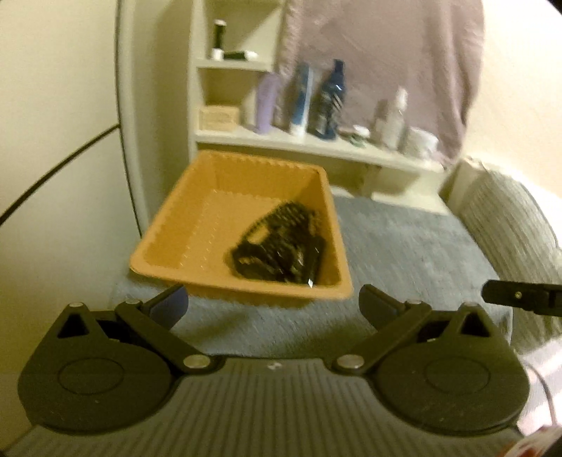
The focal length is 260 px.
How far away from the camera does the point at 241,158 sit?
42.2 cm

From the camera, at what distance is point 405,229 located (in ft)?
1.437

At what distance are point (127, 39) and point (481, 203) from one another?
2.618 feet

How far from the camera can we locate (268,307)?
285 mm

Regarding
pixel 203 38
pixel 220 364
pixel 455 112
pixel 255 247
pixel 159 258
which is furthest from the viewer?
pixel 455 112

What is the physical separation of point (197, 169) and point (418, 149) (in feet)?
1.337

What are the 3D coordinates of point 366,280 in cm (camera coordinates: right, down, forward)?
(12.2, 7.6, 33.2)

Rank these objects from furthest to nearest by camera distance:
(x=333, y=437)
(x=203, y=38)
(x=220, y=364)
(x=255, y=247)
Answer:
(x=203, y=38) → (x=255, y=247) → (x=220, y=364) → (x=333, y=437)

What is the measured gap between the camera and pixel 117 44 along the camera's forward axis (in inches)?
13.41

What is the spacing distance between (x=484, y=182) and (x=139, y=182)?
80.3cm

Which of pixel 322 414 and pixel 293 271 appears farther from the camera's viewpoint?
pixel 293 271

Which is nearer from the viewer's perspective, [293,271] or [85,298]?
[293,271]

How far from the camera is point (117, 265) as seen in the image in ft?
1.685

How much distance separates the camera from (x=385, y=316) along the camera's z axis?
0.323 feet

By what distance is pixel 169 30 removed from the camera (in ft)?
1.239

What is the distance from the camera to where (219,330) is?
0.256m

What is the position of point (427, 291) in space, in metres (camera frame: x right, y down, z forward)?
(0.219, 0.098, 0.323)

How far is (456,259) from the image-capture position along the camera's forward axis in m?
0.385

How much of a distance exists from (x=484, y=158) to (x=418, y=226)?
370 mm

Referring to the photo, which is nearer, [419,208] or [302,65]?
[302,65]

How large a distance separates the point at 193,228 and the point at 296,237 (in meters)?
0.150

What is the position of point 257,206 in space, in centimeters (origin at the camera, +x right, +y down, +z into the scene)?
(-2.9, -2.7, 43.0)

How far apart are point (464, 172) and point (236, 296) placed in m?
0.634
